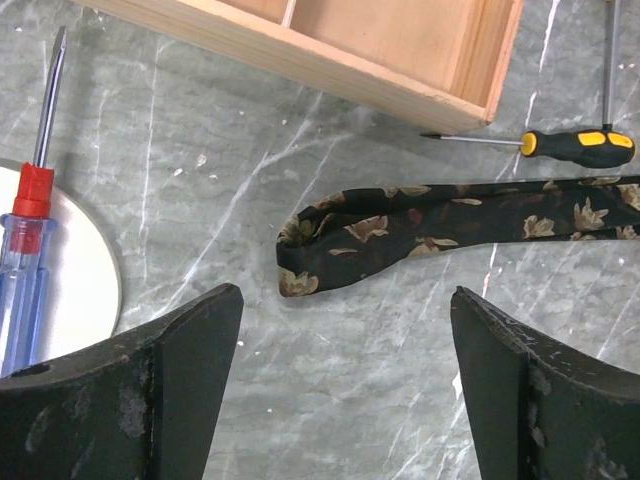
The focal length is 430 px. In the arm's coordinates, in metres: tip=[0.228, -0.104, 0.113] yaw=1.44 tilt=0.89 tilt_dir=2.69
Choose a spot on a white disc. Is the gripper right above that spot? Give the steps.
White disc: pixel (79, 250)
Spot straight below the gripper: (291, 266)
Gap right in the image: about -0.099 m
Gap up in the image: about 0.010 m
Image right, in the arm's axes = (cos(yaw), sin(yaw)) = (cos(1.44), sin(1.44)) = (0.130, 0.991)
Image up, in the arm's axes = (-sin(yaw), cos(yaw)) = (-0.991, 0.130)
Move = gap right * image right + gap up * image up = -0.099 * (0.130, 0.991) + 0.010 * (-0.991, 0.130) = (-0.023, -0.097) m
New position = tip + move = (0.228, -0.104) + (-0.023, -0.097) = (0.205, -0.201) m
Distance to move = sqrt((-0.023)^2 + (-0.097)^2) = 0.100 m
Lined up (within 0.02 m)? 0.100 >= 0.02, so no
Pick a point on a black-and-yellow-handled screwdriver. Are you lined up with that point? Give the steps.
Black-and-yellow-handled screwdriver: pixel (579, 147)
Spot straight below the gripper: (291, 266)
Gap right in the image: about 0.188 m
Gap up in the image: about 0.074 m
Image right, in the arm's axes = (cos(yaw), sin(yaw)) = (cos(1.44), sin(1.44)) = (0.130, 0.991)
Image up, in the arm's axes = (-sin(yaw), cos(yaw)) = (-0.991, 0.130)
Move = gap right * image right + gap up * image up = 0.188 * (0.130, 0.991) + 0.074 * (-0.991, 0.130) = (-0.049, 0.196) m
New position = tip + move = (0.228, -0.104) + (-0.049, 0.196) = (0.179, 0.092) m
Distance to move = sqrt((-0.049)^2 + 0.196^2) = 0.202 m
Lined up (within 0.02 m)? 0.202 >= 0.02, so no
